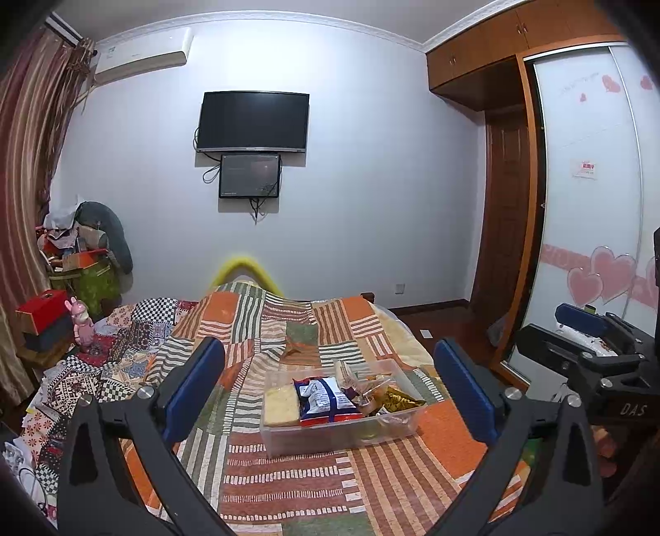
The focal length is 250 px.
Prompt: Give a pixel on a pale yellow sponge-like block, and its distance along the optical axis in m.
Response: (281, 402), 0.3 m

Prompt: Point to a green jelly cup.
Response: not found

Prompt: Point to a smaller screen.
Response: (250, 175)

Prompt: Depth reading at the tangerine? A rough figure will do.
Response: not in frame

